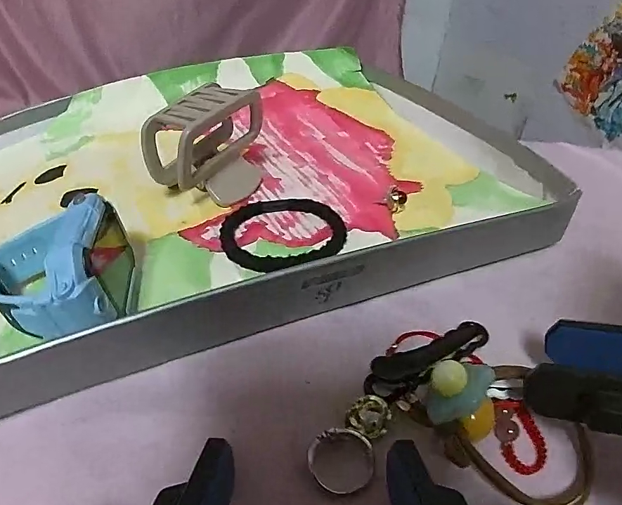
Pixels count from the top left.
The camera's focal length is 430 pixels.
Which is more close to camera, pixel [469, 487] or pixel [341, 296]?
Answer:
pixel [469, 487]
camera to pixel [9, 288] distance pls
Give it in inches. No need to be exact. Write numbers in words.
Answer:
six inches
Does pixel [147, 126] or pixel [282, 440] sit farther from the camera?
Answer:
pixel [147, 126]
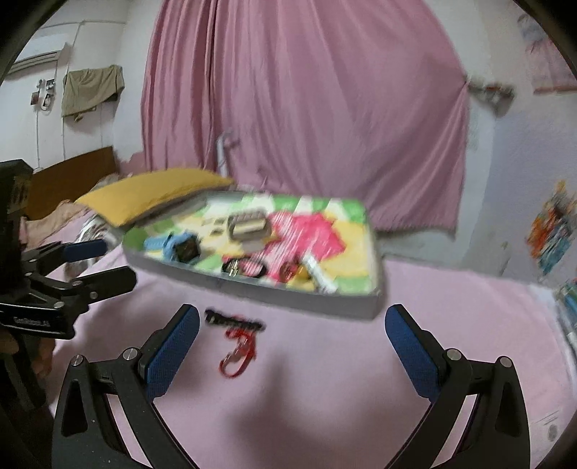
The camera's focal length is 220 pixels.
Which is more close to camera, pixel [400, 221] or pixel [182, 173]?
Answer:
pixel [182, 173]
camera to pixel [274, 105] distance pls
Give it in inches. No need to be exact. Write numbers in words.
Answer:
forty-six inches
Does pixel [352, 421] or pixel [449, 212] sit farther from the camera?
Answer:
pixel [449, 212]
